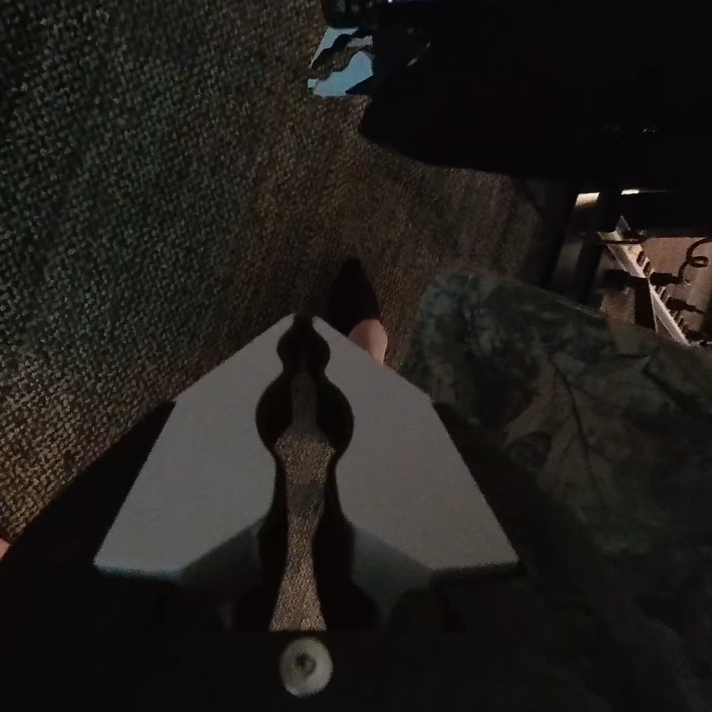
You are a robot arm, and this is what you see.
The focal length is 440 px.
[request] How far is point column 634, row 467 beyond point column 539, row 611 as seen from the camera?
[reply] Around 214 mm deeper.
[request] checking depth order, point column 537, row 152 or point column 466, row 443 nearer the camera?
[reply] The nearer one is point column 466, row 443.
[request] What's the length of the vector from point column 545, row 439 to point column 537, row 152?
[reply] roughly 244 mm
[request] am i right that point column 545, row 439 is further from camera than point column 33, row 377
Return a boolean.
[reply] false
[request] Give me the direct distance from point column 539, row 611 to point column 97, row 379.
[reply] Straight line: 434 mm.
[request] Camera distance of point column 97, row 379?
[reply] Around 399 mm.
